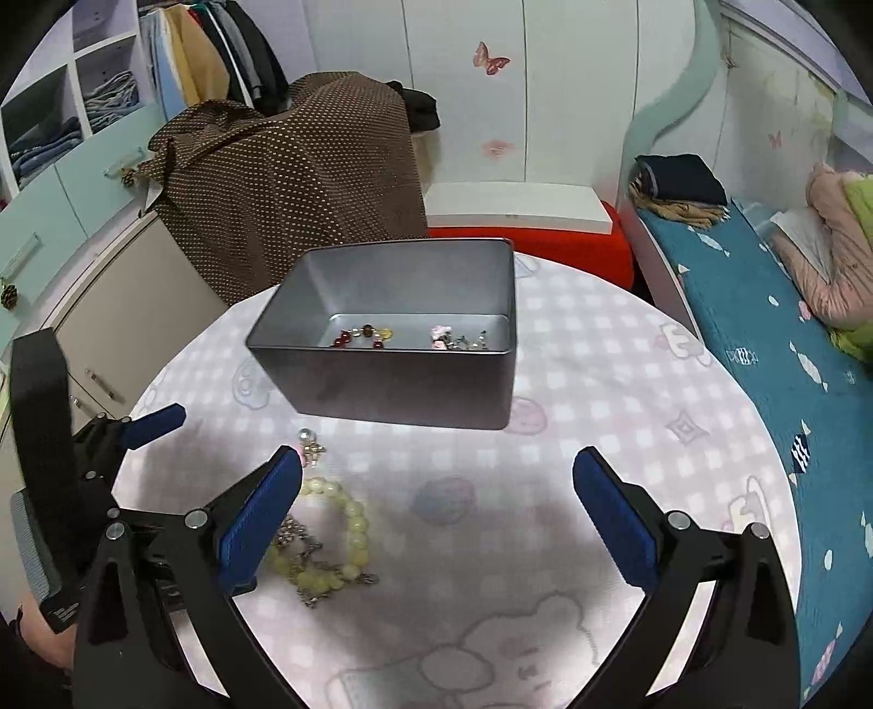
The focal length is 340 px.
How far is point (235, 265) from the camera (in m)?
0.71
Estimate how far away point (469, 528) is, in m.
0.15
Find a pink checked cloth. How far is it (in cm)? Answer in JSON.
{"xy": [600, 382], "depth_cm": 19.9}
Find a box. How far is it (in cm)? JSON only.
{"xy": [393, 386], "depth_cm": 16.8}
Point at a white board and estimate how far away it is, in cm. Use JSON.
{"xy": [521, 204], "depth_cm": 100.2}
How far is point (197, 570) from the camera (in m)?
0.04
